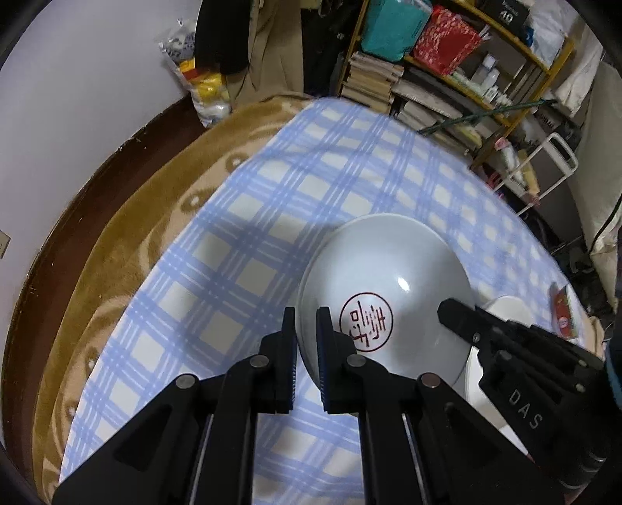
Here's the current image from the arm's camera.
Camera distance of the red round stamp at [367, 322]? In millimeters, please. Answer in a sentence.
From the viewpoint of this photo, the red round stamp at [367, 322] is 153 millimeters away.
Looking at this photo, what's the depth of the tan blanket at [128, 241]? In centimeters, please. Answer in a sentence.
The tan blanket at [128, 241] lies at roughly 27.5 centimeters from the camera.
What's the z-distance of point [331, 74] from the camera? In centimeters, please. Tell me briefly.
The depth of point [331, 74] is 74.6 centimeters.
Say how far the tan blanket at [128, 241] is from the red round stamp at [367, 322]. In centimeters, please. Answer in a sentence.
As the crow flies, the tan blanket at [128, 241] to the red round stamp at [367, 322] is 32.7 centimeters.
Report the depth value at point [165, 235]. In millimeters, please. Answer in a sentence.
In this image, the depth of point [165, 235] is roughly 216 millimeters.
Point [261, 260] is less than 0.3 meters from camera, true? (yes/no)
Yes.
